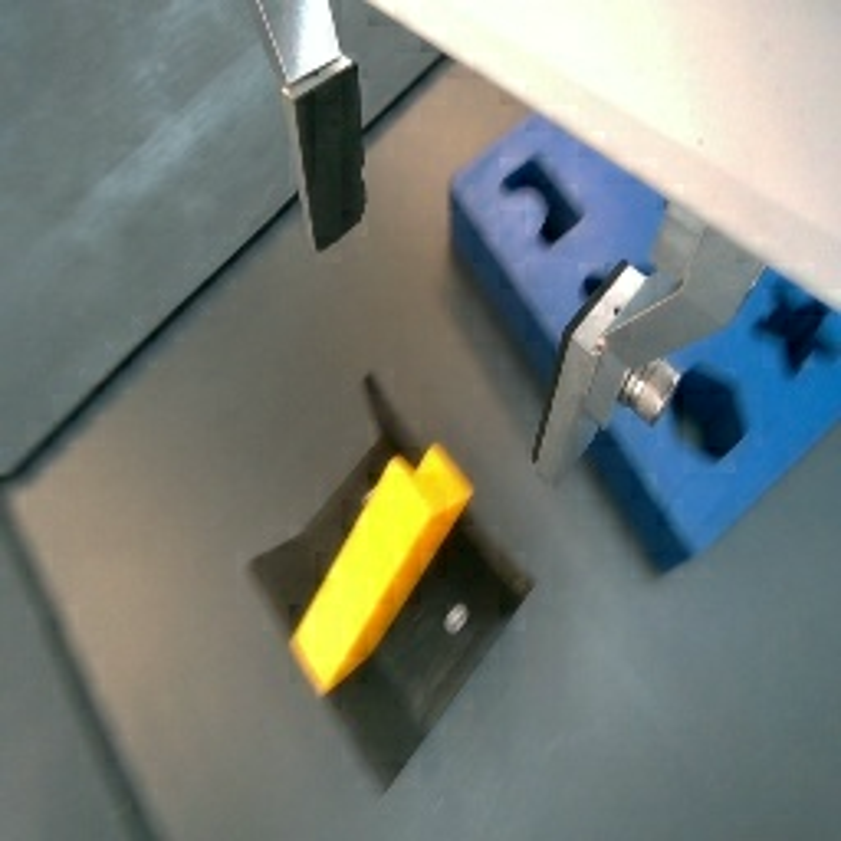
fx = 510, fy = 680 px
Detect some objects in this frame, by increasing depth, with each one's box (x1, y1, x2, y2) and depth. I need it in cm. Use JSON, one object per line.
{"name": "yellow plastic block", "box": [289, 443, 473, 693], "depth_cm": 23.2}
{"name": "blue shape sorter box", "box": [450, 118, 841, 568], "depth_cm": 33.0}

